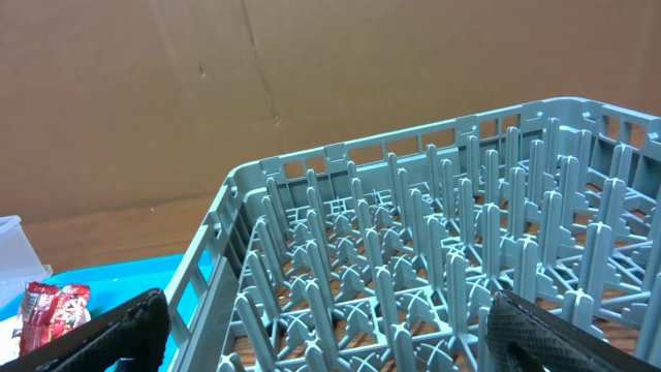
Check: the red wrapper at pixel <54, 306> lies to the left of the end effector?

Yes

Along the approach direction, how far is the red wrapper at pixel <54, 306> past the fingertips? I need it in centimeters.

~20 cm

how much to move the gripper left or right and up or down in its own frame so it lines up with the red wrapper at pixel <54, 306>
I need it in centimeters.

Left 30 cm, down 20 cm

